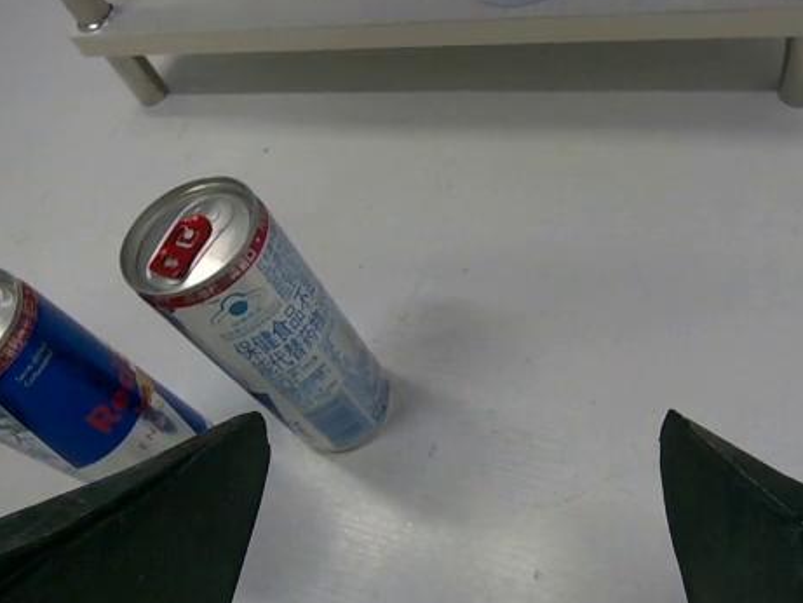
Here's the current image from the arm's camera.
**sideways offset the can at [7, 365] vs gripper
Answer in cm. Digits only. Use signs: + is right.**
-15.5

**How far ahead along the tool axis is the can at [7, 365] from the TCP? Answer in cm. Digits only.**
5.9

